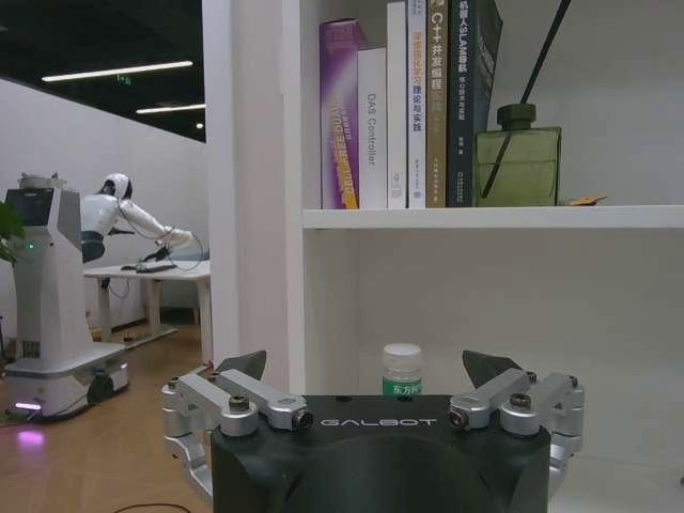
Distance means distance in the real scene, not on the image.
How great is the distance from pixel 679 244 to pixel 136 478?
1.993 m

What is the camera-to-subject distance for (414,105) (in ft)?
1.376

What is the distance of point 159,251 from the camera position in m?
3.008

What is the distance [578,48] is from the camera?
0.536 metres

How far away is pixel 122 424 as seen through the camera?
2.193 m

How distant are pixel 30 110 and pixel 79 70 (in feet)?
9.998

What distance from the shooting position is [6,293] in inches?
119.26

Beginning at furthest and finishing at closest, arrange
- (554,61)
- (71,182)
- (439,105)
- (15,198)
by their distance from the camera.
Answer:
(71,182), (15,198), (554,61), (439,105)

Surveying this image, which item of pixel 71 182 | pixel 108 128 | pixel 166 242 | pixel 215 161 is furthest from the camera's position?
pixel 108 128

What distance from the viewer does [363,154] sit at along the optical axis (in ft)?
1.452

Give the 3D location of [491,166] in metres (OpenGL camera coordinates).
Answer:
(0.165, 0.106, -0.462)

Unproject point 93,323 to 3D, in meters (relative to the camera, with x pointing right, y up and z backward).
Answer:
(-2.089, -0.523, -3.489)

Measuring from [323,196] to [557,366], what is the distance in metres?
0.405

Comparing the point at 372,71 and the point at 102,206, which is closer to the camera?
the point at 372,71

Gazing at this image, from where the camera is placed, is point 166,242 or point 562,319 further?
point 166,242

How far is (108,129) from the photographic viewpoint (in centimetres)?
401.7

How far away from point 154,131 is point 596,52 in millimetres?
4782

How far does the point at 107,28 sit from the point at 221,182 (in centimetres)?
608.0

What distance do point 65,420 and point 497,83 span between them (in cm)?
263.1

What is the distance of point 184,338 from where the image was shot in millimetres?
3811

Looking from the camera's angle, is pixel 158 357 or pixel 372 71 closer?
pixel 372 71

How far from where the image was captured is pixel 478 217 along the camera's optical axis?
0.362m

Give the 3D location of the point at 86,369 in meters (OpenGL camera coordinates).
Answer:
(-1.441, -0.609, -2.333)
